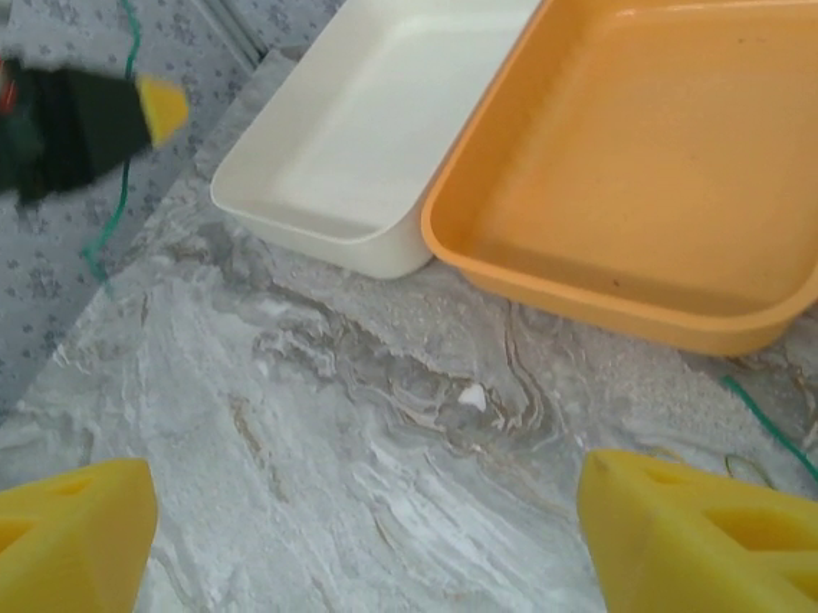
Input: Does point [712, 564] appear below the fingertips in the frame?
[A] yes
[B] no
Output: A
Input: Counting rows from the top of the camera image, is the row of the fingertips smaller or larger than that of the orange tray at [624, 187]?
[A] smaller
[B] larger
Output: B
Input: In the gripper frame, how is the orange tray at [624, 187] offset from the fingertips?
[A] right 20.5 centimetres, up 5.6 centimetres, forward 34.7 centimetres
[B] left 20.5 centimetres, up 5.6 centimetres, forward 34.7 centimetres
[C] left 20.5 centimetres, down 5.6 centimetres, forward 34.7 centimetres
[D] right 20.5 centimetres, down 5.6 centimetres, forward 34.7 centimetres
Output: D
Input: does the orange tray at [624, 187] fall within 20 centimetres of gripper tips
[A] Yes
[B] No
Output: B
